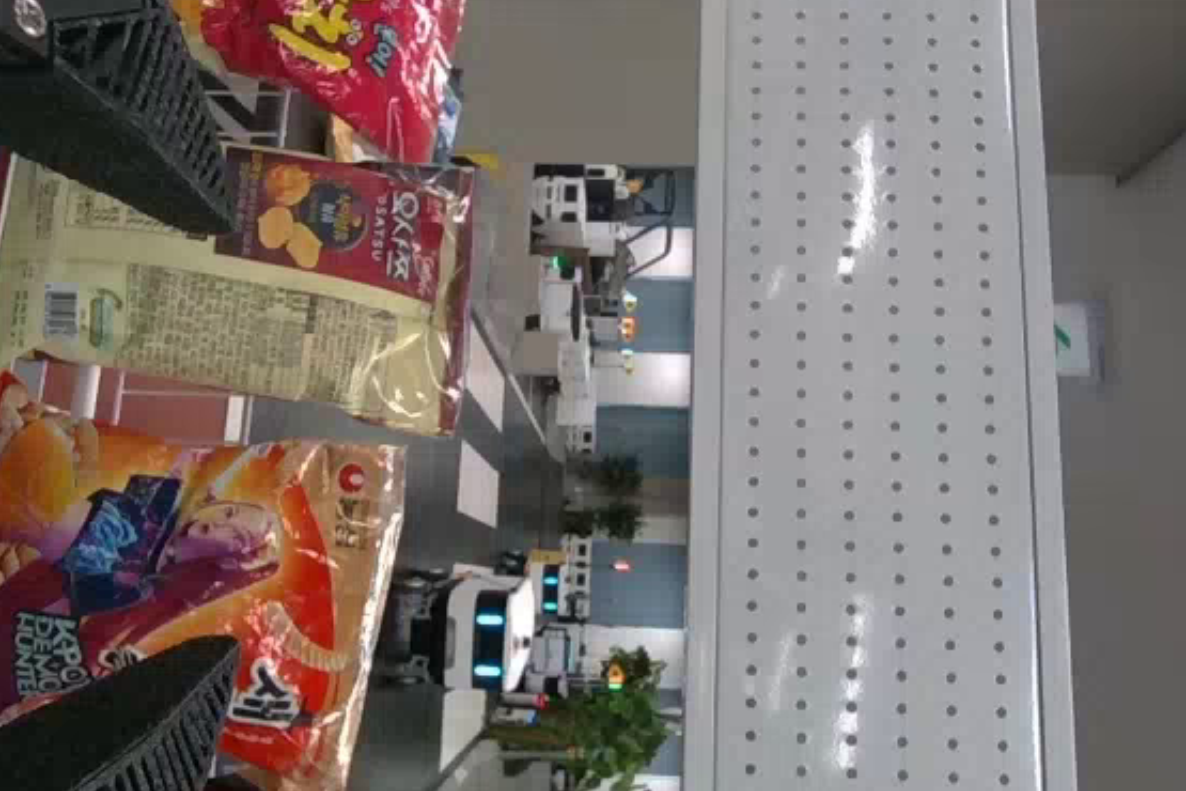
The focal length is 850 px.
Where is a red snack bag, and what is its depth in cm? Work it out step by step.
Pixel: (340, 9)
Edges: (199, 3), (454, 46)
Apparent size = sqrt((454 - 199)**2 + (46 - 3)**2) = 259 px
Actual size ~ 14.4 cm
Distance = focal length * actual size / apparent size = 850 * 14.4 / 259 = 47.3 cm
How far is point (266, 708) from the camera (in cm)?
38.0
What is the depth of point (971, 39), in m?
0.487
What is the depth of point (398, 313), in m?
0.454
